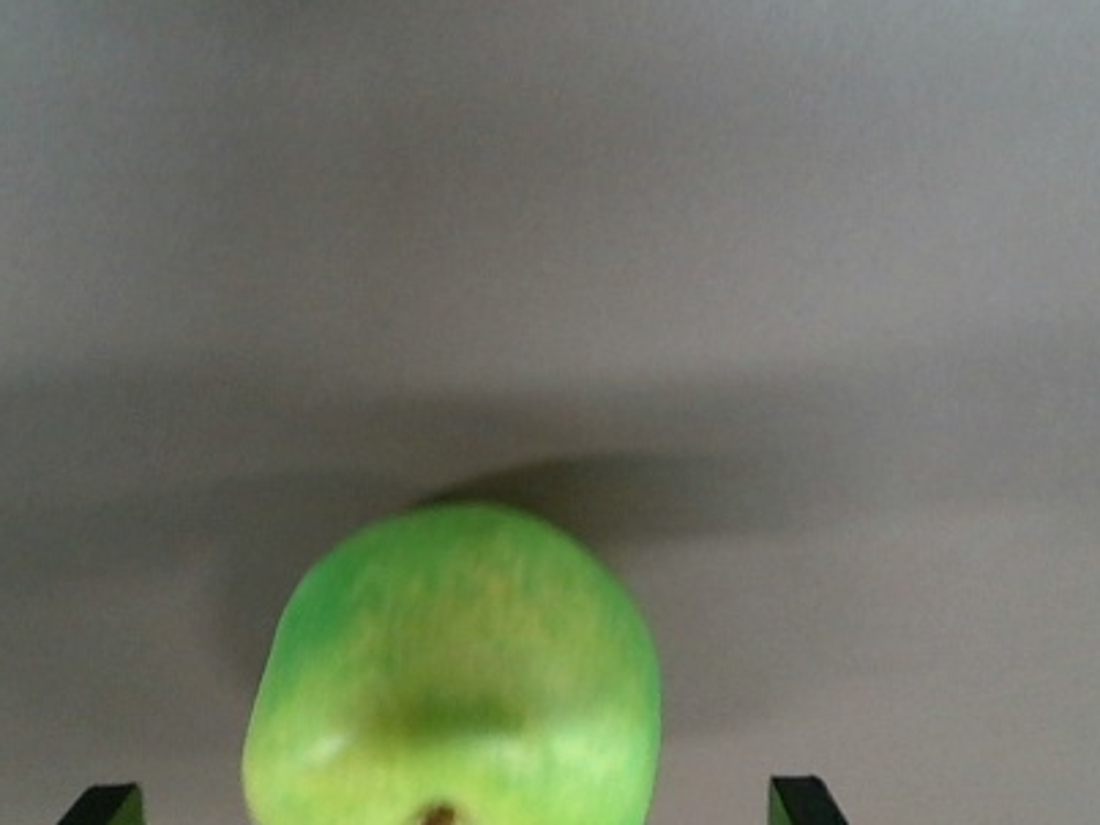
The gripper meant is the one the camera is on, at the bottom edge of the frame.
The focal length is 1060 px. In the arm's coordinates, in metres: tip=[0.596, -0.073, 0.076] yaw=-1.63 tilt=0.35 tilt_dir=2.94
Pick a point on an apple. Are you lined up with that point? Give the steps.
Apple: at (454, 725)
Where the gripper would land: (467, 725)
Error right in the picture ≈ -0.002 m
Error up in the picture ≈ -0.001 m
Picture right, in the arm's axes = (cos(yaw), sin(yaw)) = (cos(-1.63), sin(-1.63)) = (-0.059, -0.998)
Picture up, in the arm's axes = (-sin(yaw), cos(yaw)) = (0.998, -0.059)
Move = error right × picture right + error up × picture up = -0.002 × (-0.059, -0.998) + (-0.001) × (0.998, -0.059) = (-0.001, 0.002) m
Target = tip + move = (0.596, -0.073) + (-0.001, 0.002) = (0.595, -0.071) m
Length of the move = √((-0.001)² + 0.002²) = 0.002 m
Lined up (within 0.02 m)? 0.002 < 0.02, so yes
